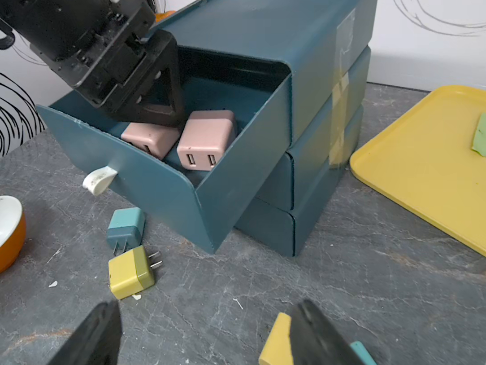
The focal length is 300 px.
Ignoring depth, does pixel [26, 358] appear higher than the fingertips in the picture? No.
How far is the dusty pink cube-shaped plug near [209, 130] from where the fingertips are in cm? 16 cm, roughly.
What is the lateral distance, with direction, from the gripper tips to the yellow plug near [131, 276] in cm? Around 8 cm to the left.
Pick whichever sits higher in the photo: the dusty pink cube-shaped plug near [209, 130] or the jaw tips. In the photo, the dusty pink cube-shaped plug near [209, 130] appears higher than the jaw tips.
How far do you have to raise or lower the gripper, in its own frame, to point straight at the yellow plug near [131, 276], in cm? It's 18 cm down in the gripper's frame.
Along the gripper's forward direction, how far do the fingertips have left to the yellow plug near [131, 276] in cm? Roughly 18 cm.
